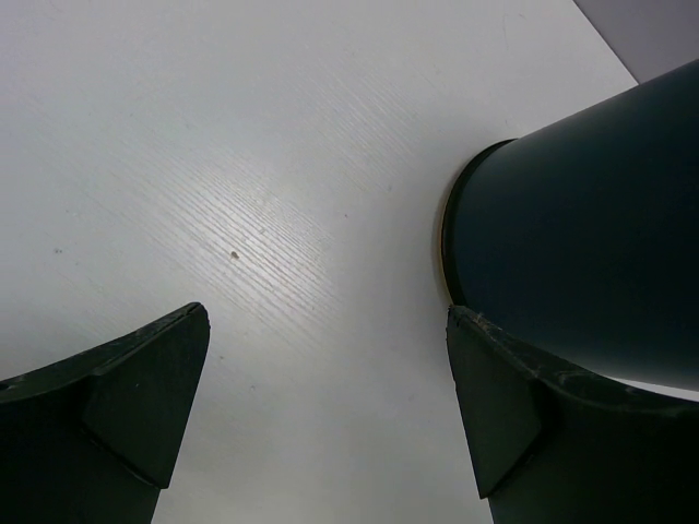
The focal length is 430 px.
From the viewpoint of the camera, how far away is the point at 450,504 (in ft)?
1.283

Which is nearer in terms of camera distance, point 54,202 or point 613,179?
point 613,179

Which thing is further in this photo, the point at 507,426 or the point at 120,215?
the point at 120,215

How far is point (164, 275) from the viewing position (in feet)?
1.035

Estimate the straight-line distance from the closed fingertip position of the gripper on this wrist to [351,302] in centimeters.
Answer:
22.0

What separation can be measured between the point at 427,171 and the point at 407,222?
54 mm

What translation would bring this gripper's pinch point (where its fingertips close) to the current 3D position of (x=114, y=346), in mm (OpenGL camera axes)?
(-49, -2, 48)

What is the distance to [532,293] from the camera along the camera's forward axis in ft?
1.007

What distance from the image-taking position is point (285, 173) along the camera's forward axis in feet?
1.168

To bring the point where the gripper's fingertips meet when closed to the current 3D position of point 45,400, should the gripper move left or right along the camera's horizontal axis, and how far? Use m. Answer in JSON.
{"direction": "left", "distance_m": 0.043}

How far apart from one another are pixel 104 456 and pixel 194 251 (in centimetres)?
25.2

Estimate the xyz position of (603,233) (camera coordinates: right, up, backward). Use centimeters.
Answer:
(15.3, 1.9, -24.9)

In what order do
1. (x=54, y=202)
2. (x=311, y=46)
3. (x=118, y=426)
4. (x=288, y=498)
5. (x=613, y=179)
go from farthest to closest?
(x=311, y=46), (x=288, y=498), (x=54, y=202), (x=613, y=179), (x=118, y=426)

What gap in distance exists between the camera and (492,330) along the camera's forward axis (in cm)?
11.6

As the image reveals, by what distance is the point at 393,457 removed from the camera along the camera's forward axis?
14.69 inches

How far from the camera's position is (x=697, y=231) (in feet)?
0.670

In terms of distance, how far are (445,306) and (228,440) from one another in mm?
221

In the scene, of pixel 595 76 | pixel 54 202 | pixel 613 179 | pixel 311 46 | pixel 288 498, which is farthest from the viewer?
pixel 595 76

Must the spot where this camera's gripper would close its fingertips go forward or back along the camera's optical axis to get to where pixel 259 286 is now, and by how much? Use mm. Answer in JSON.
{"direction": "forward", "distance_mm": 192}

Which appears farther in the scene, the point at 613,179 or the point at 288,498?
the point at 288,498

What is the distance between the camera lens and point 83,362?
0.091 m

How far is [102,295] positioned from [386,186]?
246 millimetres

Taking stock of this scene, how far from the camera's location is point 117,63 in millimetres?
315

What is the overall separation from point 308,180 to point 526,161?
0.173m

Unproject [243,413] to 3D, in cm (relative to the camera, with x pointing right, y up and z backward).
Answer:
(-7.6, -11.3, -32.9)

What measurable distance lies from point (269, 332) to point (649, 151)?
0.907 feet

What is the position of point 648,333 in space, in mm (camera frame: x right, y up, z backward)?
(176, -39, -244)
